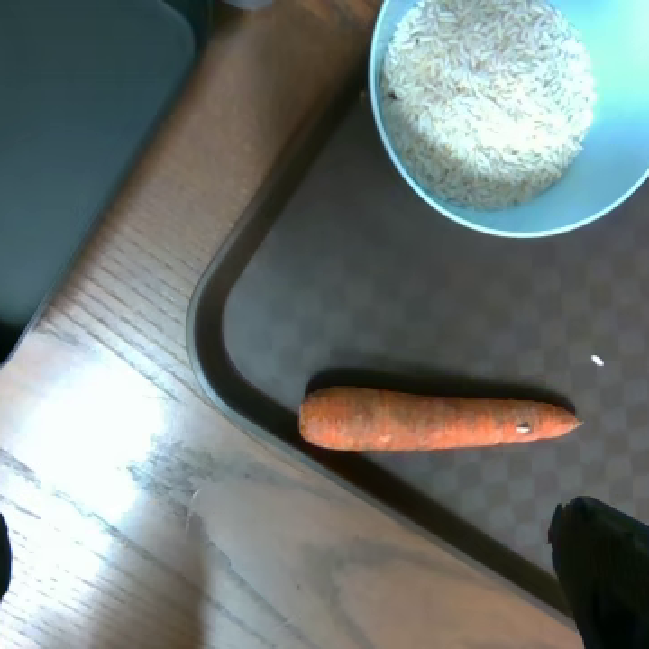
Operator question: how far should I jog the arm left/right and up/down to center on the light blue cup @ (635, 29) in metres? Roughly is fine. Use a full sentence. The planar move that aligns the end effector with the light blue cup @ (635, 29) is 0.14 m to the right and 0.08 m up.
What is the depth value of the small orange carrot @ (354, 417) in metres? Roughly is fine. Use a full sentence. The camera sees the small orange carrot @ (354, 417) at a depth of 0.25 m.
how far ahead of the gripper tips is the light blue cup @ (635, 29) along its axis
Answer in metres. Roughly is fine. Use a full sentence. Moving straight along its axis, the tool tip reaches the level of the light blue cup @ (635, 29) after 0.18 m.
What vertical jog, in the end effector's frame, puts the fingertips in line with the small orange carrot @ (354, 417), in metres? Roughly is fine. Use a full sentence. For the arm to point straight at the small orange carrot @ (354, 417), its up/down shift in gripper coordinates is 0.07 m down.
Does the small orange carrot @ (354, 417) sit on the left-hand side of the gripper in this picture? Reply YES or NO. NO
